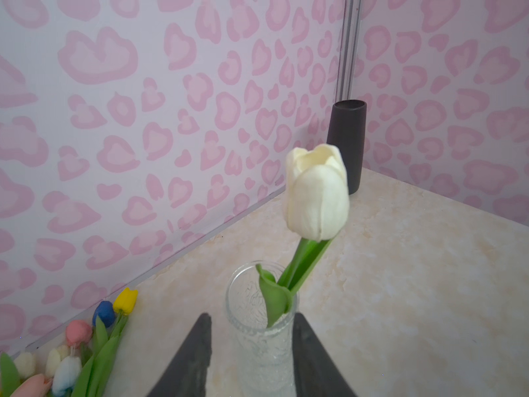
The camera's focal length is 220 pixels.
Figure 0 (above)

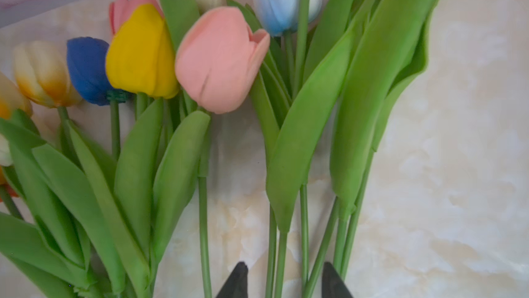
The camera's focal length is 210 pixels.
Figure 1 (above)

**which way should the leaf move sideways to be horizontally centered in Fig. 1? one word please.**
right

